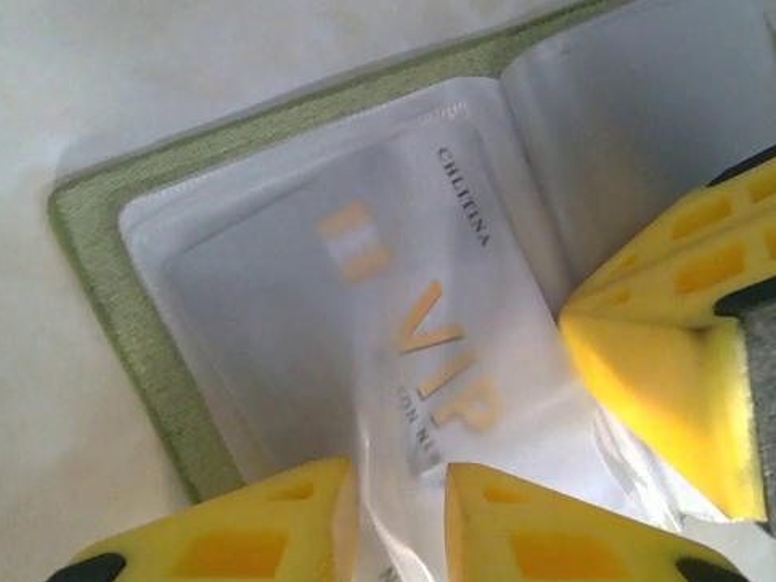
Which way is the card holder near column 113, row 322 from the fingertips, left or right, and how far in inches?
left: 1.6 inches
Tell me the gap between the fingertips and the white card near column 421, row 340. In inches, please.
1.0 inches
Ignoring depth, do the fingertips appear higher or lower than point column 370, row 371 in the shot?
lower
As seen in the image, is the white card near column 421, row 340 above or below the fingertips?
above
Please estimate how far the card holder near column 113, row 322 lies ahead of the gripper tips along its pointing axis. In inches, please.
0.2 inches
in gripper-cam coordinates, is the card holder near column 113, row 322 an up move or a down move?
up
